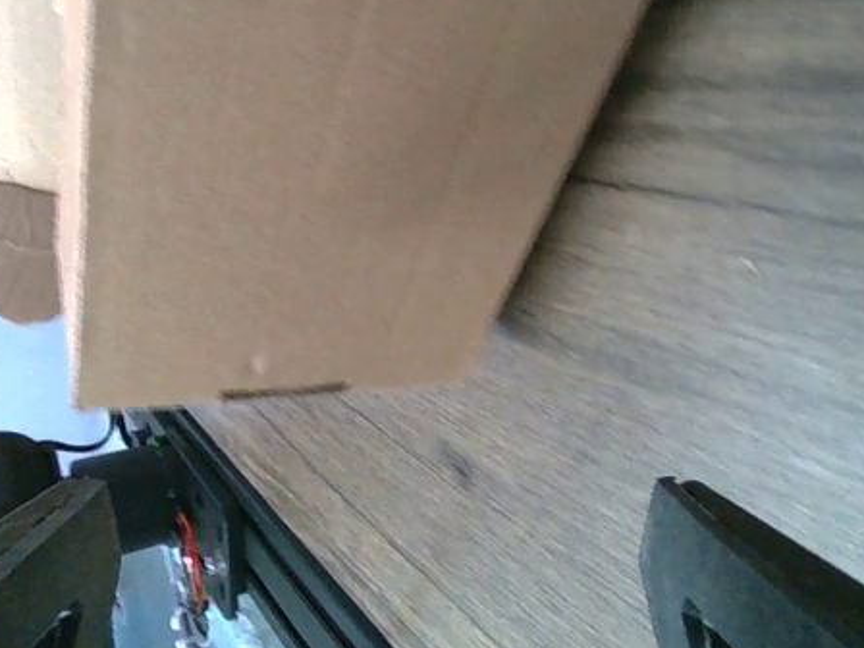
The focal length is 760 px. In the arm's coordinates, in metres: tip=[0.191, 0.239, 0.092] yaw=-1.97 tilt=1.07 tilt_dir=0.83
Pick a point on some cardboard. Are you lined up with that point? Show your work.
Cardboard: pixel (348, 10)
Going straight down, the gripper lands at: (776, 410)
Gap right in the picture ≈ -0.025 m
Gap up in the picture ≈ 0.068 m
Picture right, in the arm's axes = (cos(yaw), sin(yaw)) = (cos(-1.97), sin(-1.97)) = (-0.389, -0.921)
Picture up, in the arm's axes = (-sin(yaw), cos(yaw)) = (0.921, -0.389)
Move = gap right × picture right + gap up × picture up = -0.025 × (-0.389, -0.921) + 0.068 × (0.921, -0.389) = (0.072, -0.003) m
Goal = tip + move = (0.191, 0.239) + (0.072, -0.003) = (0.263, 0.236) m
Distance to move = √(0.072² + (-0.003)²) = 0.072 m
Lined up (within 0.02 m)? 0.072 ≥ 0.02, so no
